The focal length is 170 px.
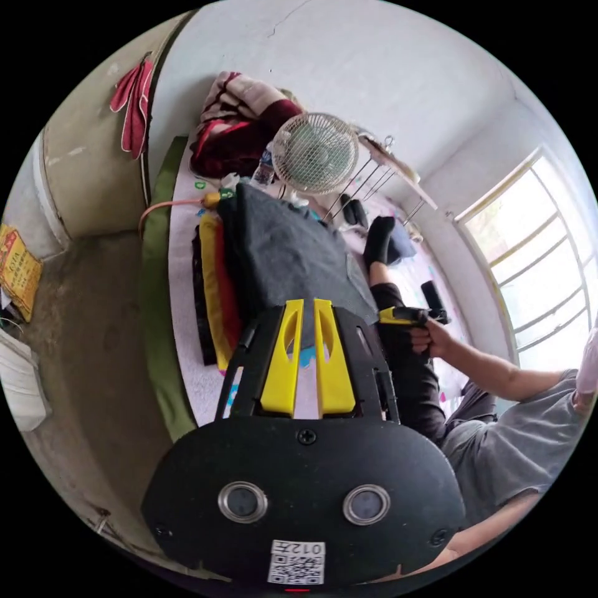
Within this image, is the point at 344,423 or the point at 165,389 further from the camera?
the point at 165,389

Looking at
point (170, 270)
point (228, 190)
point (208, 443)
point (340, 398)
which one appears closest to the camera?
point (208, 443)

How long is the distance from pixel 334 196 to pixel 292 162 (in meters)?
0.28

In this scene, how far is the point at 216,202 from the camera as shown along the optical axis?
37.3 centimetres

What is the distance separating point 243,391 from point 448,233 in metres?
2.21

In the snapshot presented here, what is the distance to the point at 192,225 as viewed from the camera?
13.28 inches

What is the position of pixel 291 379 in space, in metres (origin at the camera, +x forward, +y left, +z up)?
(0.071, 0.004, -0.033)

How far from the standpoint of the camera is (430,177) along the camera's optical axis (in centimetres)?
127.0

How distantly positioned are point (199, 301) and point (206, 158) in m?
0.47

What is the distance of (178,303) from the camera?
26.5 centimetres

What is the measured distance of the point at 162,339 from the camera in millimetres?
229

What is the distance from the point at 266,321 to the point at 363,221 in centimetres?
71.3

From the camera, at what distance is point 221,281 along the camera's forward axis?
296 mm

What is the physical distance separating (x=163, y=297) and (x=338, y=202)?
2.080ft

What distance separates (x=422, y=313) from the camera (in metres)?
0.33

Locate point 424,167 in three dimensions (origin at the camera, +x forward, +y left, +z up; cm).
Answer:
(112.8, -119.5, 131.7)

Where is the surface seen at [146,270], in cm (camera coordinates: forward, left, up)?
(25.2, 29.5, 6.4)

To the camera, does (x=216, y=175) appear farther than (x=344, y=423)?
Yes

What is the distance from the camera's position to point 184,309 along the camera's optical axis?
0.27 m

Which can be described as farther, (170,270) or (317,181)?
(317,181)

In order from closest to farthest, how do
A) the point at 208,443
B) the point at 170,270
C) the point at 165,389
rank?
1. the point at 208,443
2. the point at 165,389
3. the point at 170,270

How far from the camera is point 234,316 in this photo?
286 millimetres

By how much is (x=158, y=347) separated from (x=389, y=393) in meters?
0.31
